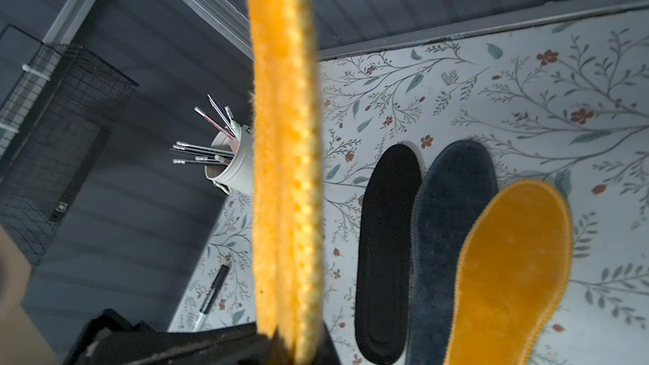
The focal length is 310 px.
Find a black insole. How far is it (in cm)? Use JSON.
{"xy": [384, 239], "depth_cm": 37.3}
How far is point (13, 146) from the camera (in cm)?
47.7
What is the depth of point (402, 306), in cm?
32.9
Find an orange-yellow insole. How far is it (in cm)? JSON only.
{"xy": [512, 278], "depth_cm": 27.0}
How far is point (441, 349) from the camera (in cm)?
28.6
